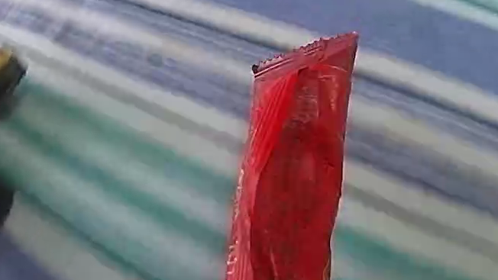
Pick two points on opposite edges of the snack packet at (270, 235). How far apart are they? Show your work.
Physical span ≈ 2.5 cm
Edges: (230, 233), (330, 238)
Span in the image = √((330 - 230)² + (238 - 233)²) = 100 px
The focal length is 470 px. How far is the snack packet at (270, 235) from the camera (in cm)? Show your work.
Depth = focal length × physical span / span in the image = 470 × 2.5 / 100 = 11.8 cm
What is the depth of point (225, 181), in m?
0.170
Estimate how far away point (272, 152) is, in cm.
12.3
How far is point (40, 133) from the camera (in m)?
0.188
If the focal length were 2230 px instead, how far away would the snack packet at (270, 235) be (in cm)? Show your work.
Depth = focal length × physical span / span in the image = 2230 × 2.5 / 100 = 55.8 cm
